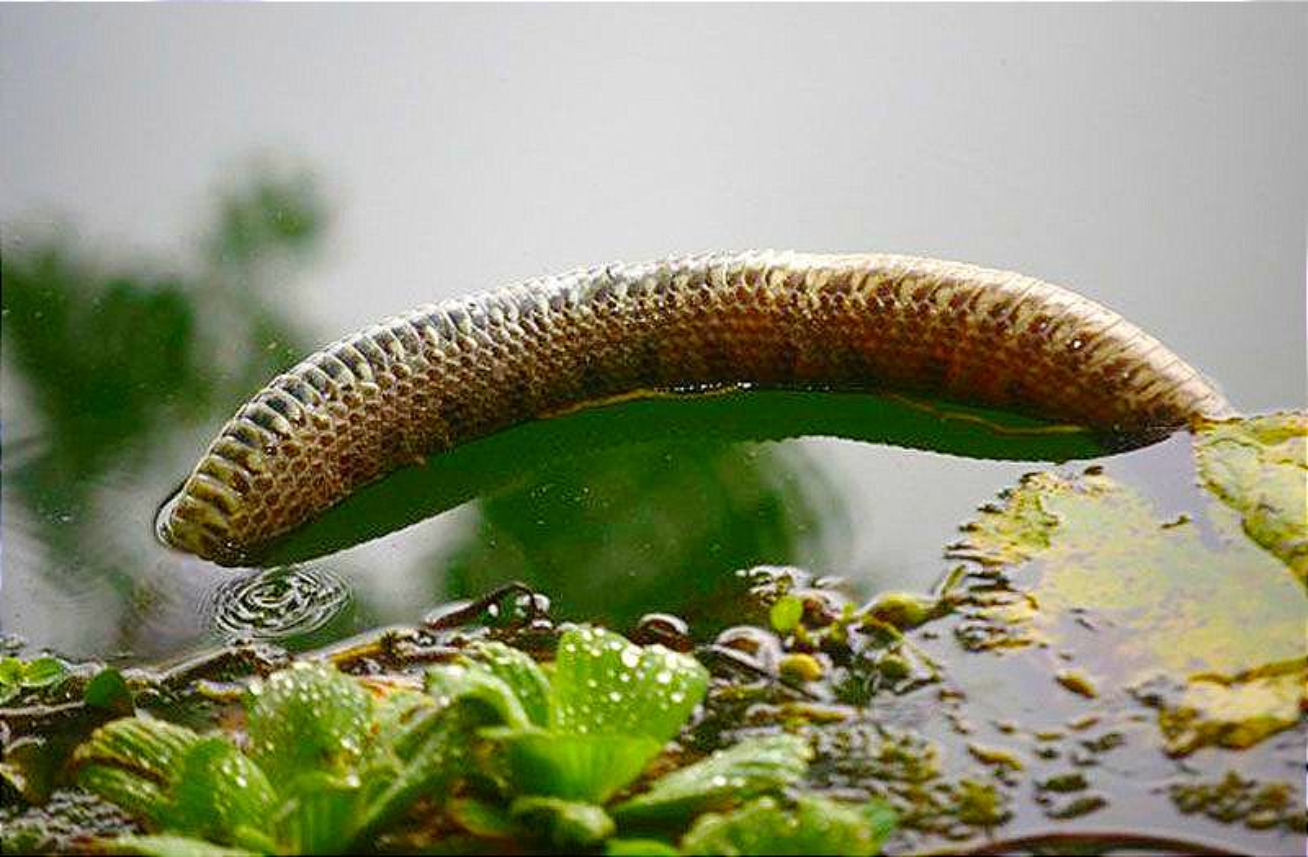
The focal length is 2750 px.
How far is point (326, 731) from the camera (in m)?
0.679
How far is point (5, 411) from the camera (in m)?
0.943
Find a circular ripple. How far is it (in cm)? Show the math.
Position in the image: (275, 604)
Endpoints: (205, 614), (349, 592)
Size in pixels = sqrt((349 - 205)**2 + (614 - 592)**2) = 146 px
Real size ~ 4.4 cm
Distance from the camera = focal length * real size / size in pixels = 2750 * 4.4 / 146 = 82.9 cm
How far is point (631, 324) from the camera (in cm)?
90.8
